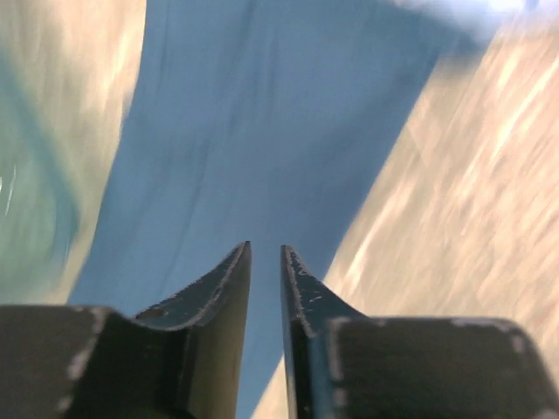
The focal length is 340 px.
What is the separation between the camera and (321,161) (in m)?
0.326

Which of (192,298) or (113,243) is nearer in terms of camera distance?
(192,298)

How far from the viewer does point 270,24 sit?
312 mm

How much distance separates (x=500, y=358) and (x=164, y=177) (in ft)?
1.062

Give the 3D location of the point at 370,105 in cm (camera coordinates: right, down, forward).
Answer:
(8.7, -10.1, 32.2)

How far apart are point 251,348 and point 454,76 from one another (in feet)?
1.086

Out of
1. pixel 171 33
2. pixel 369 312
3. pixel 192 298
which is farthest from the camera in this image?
pixel 369 312

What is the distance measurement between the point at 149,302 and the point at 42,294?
0.106 metres

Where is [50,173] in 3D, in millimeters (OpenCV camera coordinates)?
(-216, -36, 320)

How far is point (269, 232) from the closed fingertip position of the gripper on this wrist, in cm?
18.3

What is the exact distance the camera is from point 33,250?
328mm

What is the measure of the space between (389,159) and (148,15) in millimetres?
260

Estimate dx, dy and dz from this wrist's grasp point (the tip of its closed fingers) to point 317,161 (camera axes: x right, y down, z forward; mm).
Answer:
(43, -65, 177)

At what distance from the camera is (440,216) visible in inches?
13.21

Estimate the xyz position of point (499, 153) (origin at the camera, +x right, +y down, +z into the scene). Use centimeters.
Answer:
(21.6, -5.7, 33.0)

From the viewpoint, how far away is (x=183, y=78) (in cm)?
31.5

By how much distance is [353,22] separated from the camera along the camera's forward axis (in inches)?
12.35

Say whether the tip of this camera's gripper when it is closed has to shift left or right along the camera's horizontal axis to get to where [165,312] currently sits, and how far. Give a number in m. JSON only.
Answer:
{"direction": "left", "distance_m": 0.019}

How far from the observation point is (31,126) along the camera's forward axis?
31.5 centimetres

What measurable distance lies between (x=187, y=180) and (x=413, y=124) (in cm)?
22.2

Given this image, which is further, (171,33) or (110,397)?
(171,33)

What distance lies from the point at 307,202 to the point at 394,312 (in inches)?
5.56

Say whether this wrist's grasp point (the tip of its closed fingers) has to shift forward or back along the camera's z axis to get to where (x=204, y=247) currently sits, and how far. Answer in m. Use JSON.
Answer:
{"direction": "forward", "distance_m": 0.183}

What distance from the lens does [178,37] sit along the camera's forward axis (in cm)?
31.1

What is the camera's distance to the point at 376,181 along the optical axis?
12.98 inches

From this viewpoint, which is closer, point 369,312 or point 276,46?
point 276,46

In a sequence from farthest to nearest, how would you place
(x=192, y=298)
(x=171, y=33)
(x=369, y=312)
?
(x=369, y=312), (x=171, y=33), (x=192, y=298)
